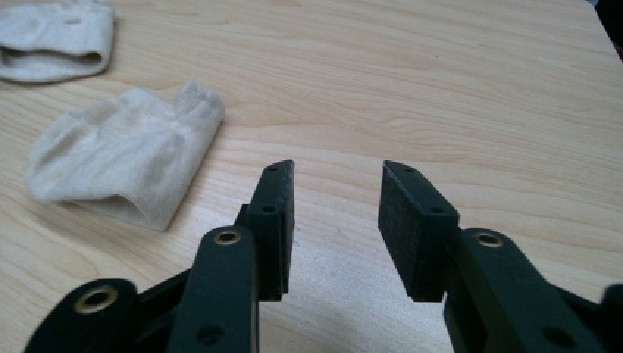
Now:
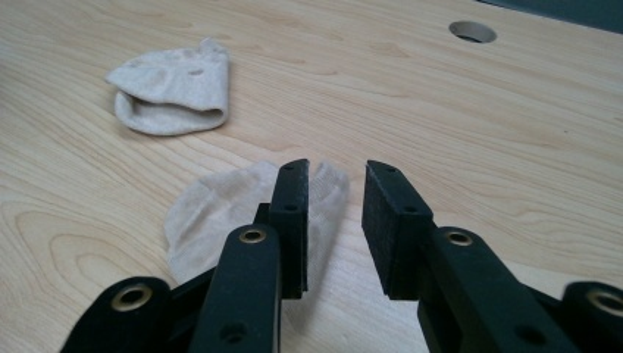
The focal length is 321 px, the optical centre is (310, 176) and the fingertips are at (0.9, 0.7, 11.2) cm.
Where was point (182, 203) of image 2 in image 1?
[50, 134]
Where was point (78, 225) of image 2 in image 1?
out of view
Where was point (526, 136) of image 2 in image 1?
[401, 61]
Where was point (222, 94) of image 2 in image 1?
[101, 40]
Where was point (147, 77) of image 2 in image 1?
[16, 26]
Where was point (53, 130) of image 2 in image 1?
out of view
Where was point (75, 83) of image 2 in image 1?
out of view
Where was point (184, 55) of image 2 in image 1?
[62, 8]
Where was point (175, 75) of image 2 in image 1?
[48, 24]
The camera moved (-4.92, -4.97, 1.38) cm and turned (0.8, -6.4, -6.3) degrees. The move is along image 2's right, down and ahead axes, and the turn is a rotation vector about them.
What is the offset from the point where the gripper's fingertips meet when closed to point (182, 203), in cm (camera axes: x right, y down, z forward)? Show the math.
Same point in image 1: (50, 134)
Lens distortion: small
With the camera's turn undone = (50, 134) rotated by (-0.8, 6.4, 6.3) degrees = (110, 117)
Parallax in y = 117 - 203 = -86 px
Pixels from centre = 117 - 176 = -59 px
Depth = (focal length * move down - pixels from centre * move ahead) / parallax = (321 * (-4.97) - (-59) * 1.38) / (-86) = (-1595.37 - (-81.42)) / (-86) = -1513.95 / (-86) = 17.6 cm
Right of the camera = (x - centre x) * depth / focal length = (182 - 310) * 17.6 / 321 = -7.0 cm
Down from the camera = (y - centre y) * depth / focal length = (203 - 176) * 17.6 / 321 = 1.5 cm
From the fingertips = (right, down, depth) - fingertips = (-7.0, 1.5, 17.6) - (0.9, 0.7, 11.2) = (-7.9, 0.8, 6.4) cm
Between the fingers? no
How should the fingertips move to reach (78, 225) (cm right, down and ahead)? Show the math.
Same point in image 1: out of view, so can't triangulate
Depth by eye ~ 17.6 cm
Right of the camera ~ -12.9 cm
Down from the camera ~ 2.8 cm
From the fingertips = (right, down, depth) - fingertips = (-12.9, 2.8, 17.6) - (0.9, 0.7, 11.2) = (-13.8, 2.1, 6.4) cm
Between the fingers? no
